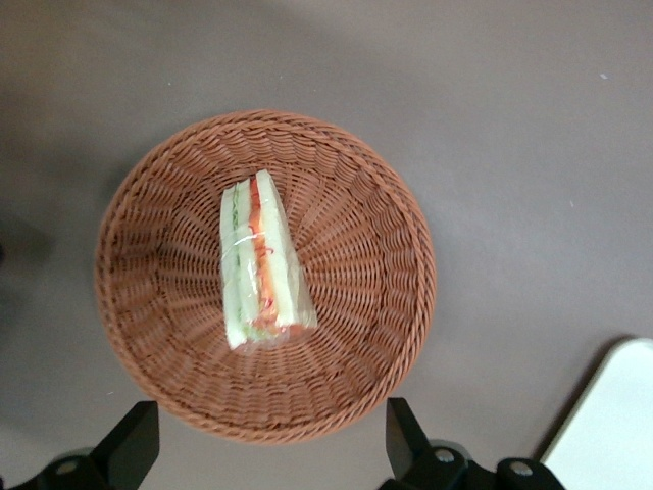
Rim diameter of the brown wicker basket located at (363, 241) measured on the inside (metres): 0.27 meters
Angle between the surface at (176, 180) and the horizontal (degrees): 66 degrees
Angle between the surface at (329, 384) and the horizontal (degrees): 62 degrees
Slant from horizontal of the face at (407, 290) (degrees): 63 degrees
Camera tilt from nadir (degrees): 8 degrees
